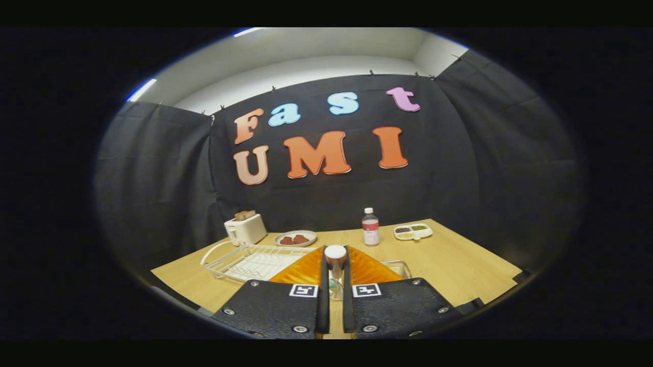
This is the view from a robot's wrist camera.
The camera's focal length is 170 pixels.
| farther from camera (the point at 196,156 vs the table located at 459,265) | point at 196,156 |
| the point at 358,116 range from camera (cm) | 81.6 |
| depth reading for the point at 442,188 (cm) | 78.6 |
| viewer distance to the point at 222,287 (cm) | 34.1 |
| viewer distance to the point at 304,221 (cm) | 93.2 |
| lens-to-point at 449,101 distance (cm) | 64.4 |
| depth at the point at 277,223 (cm) | 96.4 |
| distance between the point at 304,221 and the table located at 459,265 (cm) | 80.3 |
